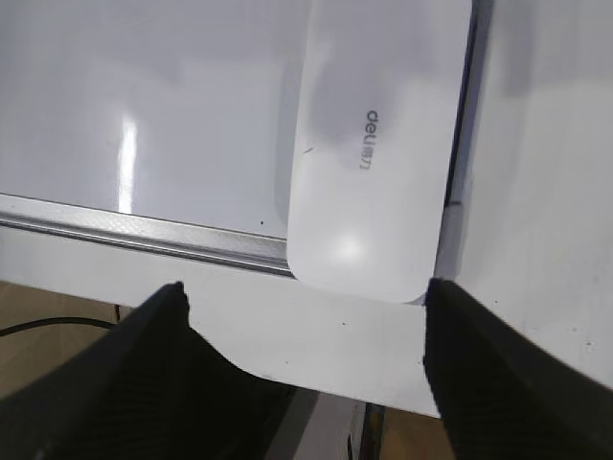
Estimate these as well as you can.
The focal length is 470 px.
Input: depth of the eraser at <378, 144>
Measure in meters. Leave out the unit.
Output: 0.183
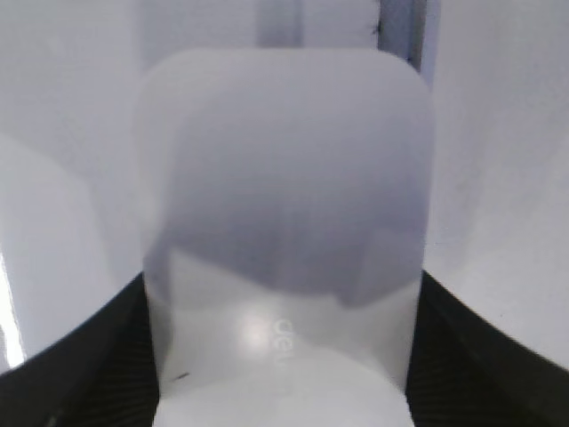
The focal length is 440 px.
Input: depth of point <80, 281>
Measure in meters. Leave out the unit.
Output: 0.163
